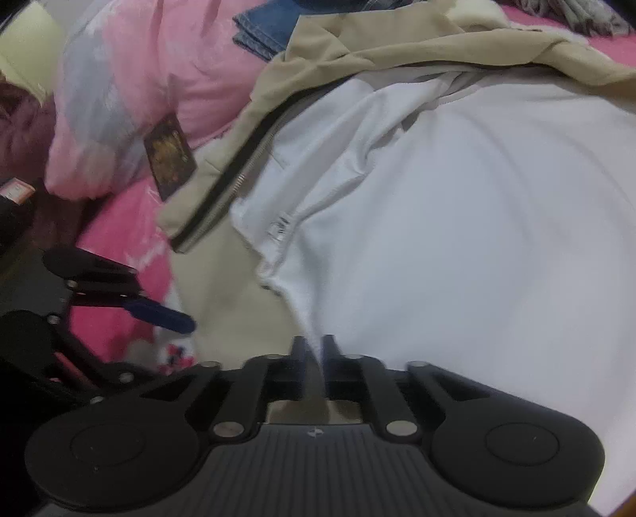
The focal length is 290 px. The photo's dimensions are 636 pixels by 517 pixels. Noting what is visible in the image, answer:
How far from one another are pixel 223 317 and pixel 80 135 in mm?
501

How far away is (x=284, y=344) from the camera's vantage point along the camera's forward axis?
184 millimetres

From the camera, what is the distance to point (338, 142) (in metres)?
0.24

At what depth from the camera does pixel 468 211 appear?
6.51 inches

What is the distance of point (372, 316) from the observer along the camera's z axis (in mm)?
164

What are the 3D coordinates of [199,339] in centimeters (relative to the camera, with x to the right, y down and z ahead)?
(-9.4, 5.4, 22.2)

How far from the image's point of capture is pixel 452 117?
0.21 meters

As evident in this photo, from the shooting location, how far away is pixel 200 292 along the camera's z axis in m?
0.24

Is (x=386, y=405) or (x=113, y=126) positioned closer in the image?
(x=386, y=405)

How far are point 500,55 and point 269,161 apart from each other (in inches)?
10.32

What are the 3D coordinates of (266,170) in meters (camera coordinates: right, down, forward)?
(-0.049, -0.100, 0.279)

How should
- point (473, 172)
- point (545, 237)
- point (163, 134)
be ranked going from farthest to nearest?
point (163, 134)
point (473, 172)
point (545, 237)

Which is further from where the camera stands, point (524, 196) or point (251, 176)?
point (251, 176)

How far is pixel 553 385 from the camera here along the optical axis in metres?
0.10

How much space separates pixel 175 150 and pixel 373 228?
36.7 cm

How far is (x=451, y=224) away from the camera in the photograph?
0.549ft

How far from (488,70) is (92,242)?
69.2cm

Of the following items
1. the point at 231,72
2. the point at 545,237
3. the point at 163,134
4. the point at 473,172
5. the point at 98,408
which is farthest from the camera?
the point at 163,134

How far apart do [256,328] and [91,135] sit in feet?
1.67

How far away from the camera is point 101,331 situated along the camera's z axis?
299 millimetres

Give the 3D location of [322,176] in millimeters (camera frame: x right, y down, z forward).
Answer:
(5, -78, 235)

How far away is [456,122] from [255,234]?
0.19m

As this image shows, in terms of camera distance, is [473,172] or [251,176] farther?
[251,176]
